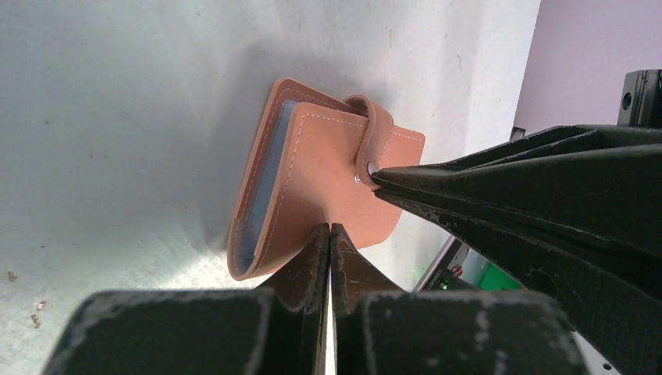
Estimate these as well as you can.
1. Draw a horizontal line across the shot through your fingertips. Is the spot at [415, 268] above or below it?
The spot at [415, 268] appears below the fingertips in the shot.
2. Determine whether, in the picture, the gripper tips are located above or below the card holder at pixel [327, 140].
The gripper tips appear below the card holder at pixel [327, 140] in the picture.
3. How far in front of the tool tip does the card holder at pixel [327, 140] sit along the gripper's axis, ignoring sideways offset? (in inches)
Still 0.5 in.
